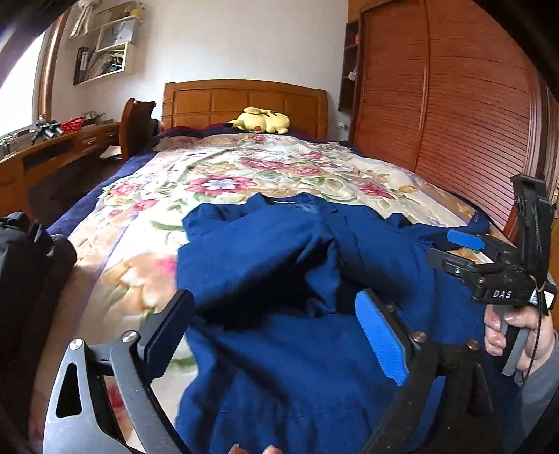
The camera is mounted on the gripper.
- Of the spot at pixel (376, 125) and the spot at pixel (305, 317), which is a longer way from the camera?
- The spot at pixel (376, 125)
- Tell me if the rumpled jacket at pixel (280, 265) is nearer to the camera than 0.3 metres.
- Yes
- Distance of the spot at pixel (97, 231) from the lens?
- 0.347 metres
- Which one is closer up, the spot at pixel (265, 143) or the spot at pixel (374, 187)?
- The spot at pixel (374, 187)
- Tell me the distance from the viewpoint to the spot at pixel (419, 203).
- 0.652 metres
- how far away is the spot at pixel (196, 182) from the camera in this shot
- 0.622 metres
